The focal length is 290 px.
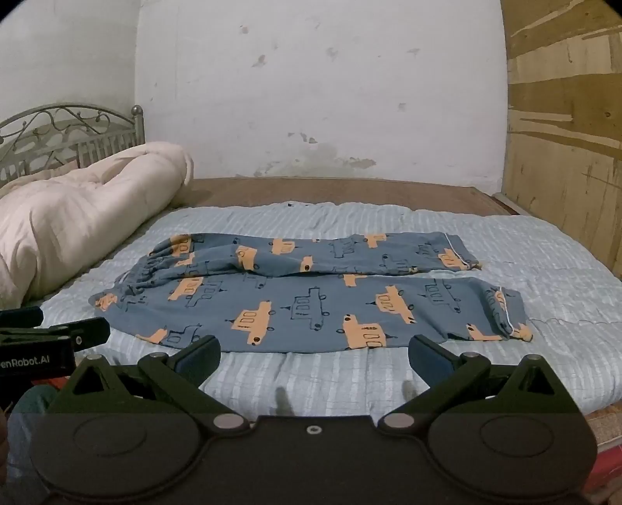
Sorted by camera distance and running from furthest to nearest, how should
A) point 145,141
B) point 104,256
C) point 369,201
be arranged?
point 145,141, point 369,201, point 104,256

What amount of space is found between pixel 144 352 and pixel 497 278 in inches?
20.36

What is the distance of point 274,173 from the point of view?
1.573 m

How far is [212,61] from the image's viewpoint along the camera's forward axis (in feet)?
4.285

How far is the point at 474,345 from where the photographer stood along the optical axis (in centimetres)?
26.2

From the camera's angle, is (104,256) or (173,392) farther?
(104,256)

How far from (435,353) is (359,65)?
1.551 metres

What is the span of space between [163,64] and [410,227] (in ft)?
6.059

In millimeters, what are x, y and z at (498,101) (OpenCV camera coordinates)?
(966, -879, 1121)

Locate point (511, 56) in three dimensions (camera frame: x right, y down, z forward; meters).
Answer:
(1.009, -1.090, 0.934)

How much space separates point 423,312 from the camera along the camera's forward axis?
0.322 meters

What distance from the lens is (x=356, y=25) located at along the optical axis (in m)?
1.104

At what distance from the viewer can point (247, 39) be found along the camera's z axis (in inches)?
48.09

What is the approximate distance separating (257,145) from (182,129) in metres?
0.534

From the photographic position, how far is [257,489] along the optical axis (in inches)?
1.44

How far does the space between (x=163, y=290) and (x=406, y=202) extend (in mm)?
918

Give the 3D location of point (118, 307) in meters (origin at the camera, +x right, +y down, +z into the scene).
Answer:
(-0.258, 0.053, 0.317)

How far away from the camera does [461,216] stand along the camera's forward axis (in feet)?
2.219

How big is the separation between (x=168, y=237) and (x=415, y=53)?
142.0 centimetres

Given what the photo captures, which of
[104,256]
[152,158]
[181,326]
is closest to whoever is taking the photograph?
[181,326]

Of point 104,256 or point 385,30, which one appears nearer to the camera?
point 104,256

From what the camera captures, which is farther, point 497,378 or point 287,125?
point 287,125

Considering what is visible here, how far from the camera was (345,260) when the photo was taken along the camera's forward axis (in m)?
0.475
